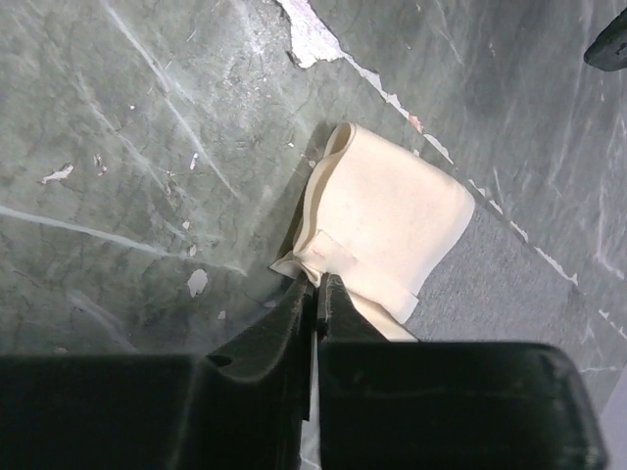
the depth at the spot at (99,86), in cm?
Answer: 10.0 cm.
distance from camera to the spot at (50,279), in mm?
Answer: It's about 106 mm away.
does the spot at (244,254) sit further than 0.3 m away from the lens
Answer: no
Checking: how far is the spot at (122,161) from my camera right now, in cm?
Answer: Looks like 10.7 cm.
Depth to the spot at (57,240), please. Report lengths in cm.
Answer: Approximately 10.4 cm.
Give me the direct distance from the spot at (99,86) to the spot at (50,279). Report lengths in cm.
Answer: They're about 4.8 cm apart.
